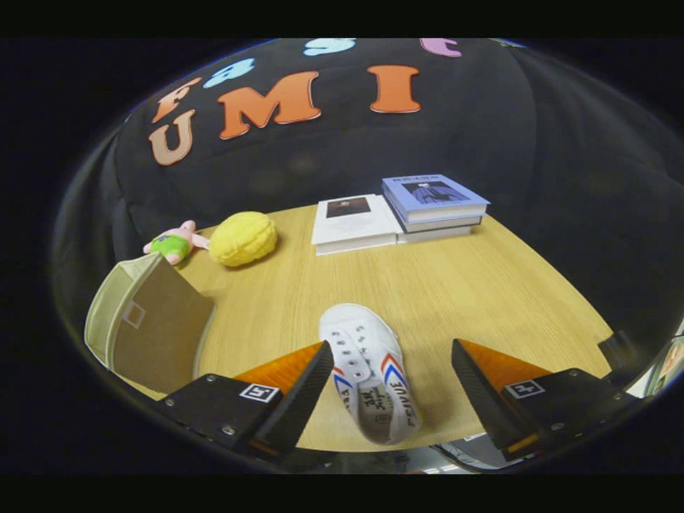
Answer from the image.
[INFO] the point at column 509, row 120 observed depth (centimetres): 53.8
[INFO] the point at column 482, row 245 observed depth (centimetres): 40.6
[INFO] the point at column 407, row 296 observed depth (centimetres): 33.4
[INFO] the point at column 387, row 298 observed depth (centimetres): 33.8
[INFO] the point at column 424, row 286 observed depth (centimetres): 34.4
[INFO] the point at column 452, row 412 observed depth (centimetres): 16.8
